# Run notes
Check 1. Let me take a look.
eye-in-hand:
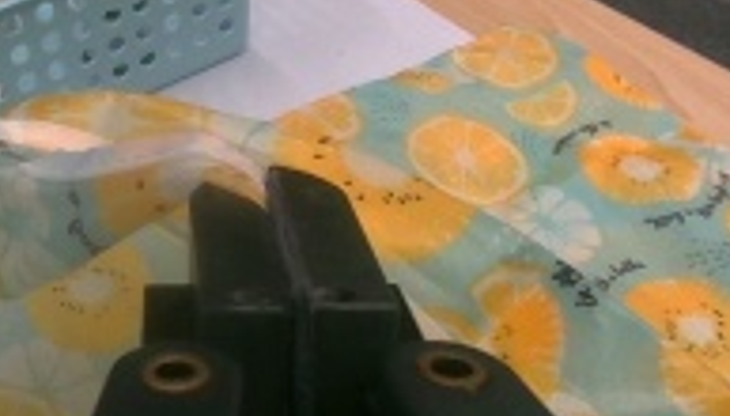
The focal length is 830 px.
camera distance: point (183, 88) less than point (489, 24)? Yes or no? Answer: Yes
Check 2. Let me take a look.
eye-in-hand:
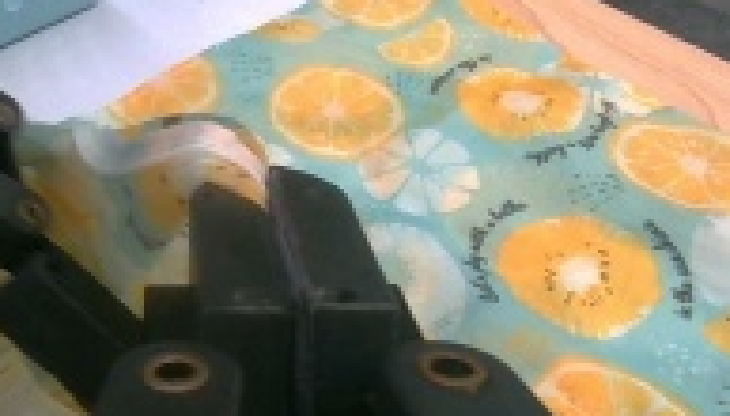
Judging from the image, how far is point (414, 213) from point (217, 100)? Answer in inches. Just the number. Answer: 4
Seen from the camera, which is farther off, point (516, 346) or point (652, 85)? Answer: point (652, 85)
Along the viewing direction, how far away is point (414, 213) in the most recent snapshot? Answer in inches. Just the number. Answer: 12
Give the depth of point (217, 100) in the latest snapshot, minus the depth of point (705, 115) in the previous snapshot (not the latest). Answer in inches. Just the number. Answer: -5
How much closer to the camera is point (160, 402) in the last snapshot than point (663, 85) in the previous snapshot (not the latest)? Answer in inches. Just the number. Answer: 15
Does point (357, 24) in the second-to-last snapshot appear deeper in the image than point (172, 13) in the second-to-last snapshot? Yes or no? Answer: Yes
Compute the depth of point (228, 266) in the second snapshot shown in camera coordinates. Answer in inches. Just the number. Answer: 4
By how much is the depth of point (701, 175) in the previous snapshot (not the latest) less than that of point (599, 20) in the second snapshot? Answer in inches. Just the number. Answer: 2
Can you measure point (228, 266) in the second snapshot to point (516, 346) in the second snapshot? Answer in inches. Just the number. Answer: 6
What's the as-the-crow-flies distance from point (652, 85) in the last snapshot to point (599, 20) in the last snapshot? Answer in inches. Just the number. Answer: 2
